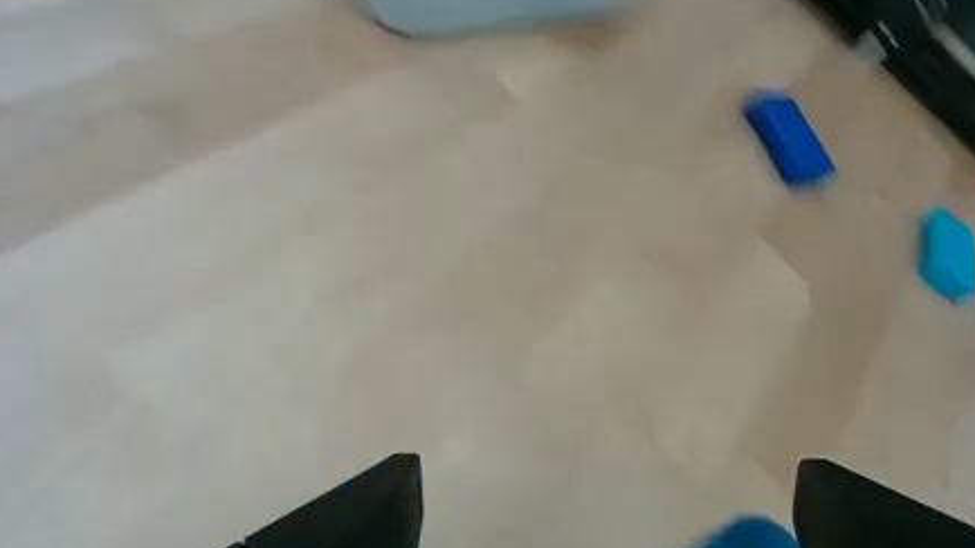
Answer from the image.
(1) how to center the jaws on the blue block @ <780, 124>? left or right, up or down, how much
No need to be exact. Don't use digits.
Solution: right fourteen centimetres / up four centimetres
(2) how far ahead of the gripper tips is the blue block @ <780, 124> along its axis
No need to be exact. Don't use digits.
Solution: thirty-eight centimetres
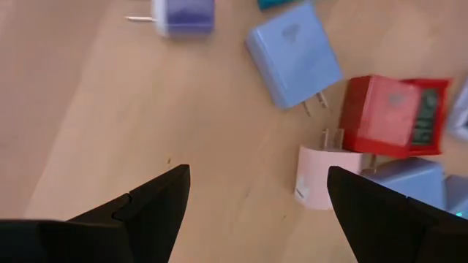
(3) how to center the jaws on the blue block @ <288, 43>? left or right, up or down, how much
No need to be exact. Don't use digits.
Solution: right two centimetres / up six centimetres
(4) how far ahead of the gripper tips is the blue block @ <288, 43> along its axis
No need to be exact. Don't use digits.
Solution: six centimetres
